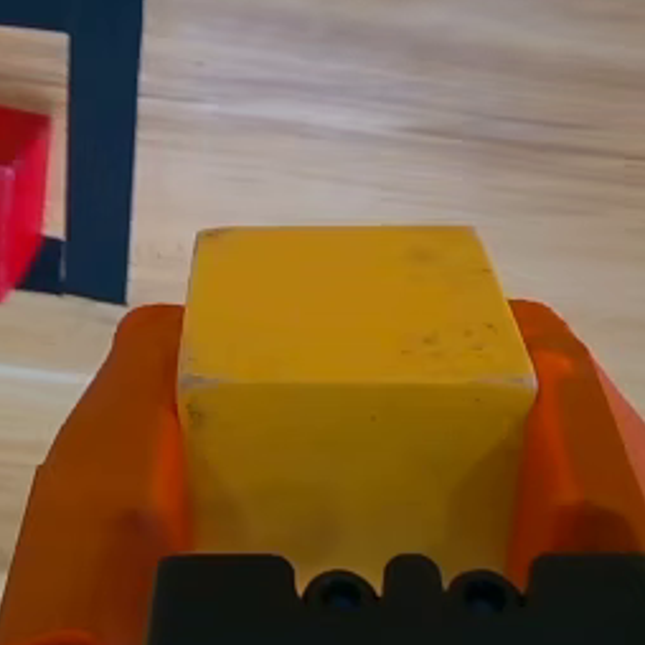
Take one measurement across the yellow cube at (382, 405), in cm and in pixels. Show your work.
True span ~ 4.2 cm
Edge pixels: (179, 405), (529, 405)
Span in pixels = 529 - 179 = 350 px
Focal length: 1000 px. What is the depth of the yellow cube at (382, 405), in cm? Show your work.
Distance = focal length * true span / span in pixels = 1000 * 4.2 / 350 = 12.0 cm
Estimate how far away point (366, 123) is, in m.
0.278
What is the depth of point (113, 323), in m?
0.312
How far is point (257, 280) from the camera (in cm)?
13.5
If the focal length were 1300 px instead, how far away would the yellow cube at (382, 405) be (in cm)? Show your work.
Distance = focal length * true span / span in pixels = 1300 * 4.2 / 350 = 15.6 cm
